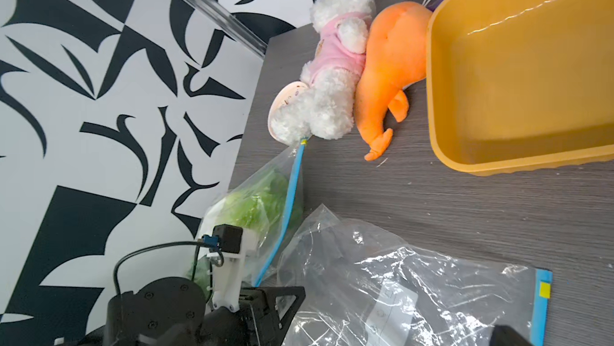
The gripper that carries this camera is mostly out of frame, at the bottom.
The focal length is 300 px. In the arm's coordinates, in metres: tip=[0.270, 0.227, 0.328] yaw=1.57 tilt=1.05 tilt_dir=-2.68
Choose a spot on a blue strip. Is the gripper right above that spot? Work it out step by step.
Blue strip: at (544, 276)
Going straight down, the gripper lands at: (531, 325)
Offset right in the image ≈ 0.022 m
Offset up in the image ≈ 0.045 m
Image right, in the arm's axes = (cos(yaw), sin(yaw)) = (cos(1.57), sin(1.57)) = (0.001, 1.000)
Image up, in the arm's axes = (-sin(yaw), cos(yaw)) = (-1.000, 0.001)
Move = offset right · image right + offset up · image up = 0.022 · (0.001, 1.000) + 0.045 · (-1.000, 0.001) = (-0.045, 0.022) m
Target = tip + move = (0.270, 0.227) + (-0.045, 0.022) = (0.225, 0.249) m
Length of the move = √((-0.045)² + 0.022²) = 0.050 m
Lined up (within 0.02 m)? 0.050 ≥ 0.02, so no
